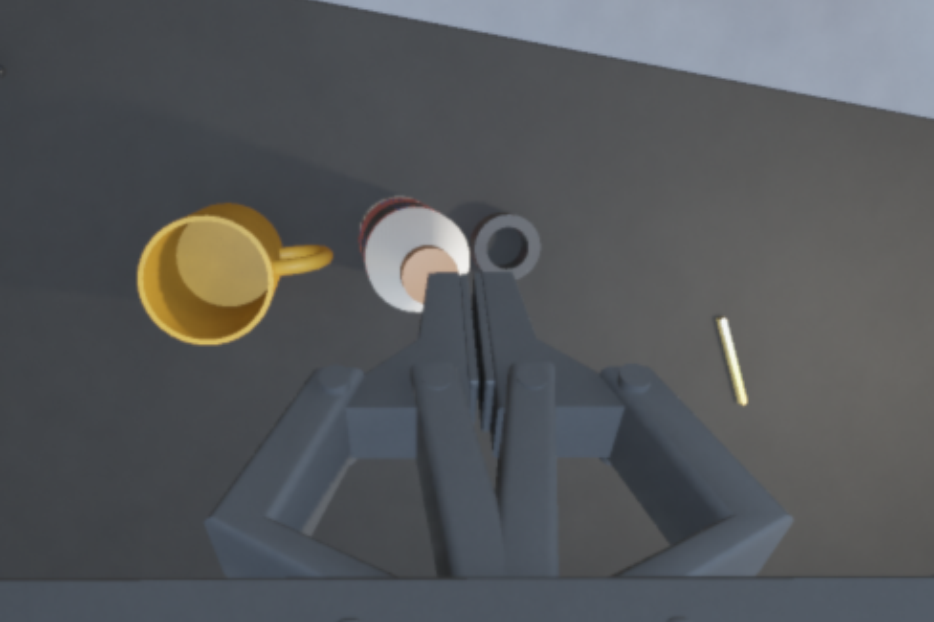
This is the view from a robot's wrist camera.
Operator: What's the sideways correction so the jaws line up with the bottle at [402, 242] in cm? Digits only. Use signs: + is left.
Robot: 1.6
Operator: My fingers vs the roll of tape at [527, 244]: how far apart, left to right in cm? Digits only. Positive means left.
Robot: -7.6
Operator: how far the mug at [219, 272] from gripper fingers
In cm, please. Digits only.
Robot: 38.5
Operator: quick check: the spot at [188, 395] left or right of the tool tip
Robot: left
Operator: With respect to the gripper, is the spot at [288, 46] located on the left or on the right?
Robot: left
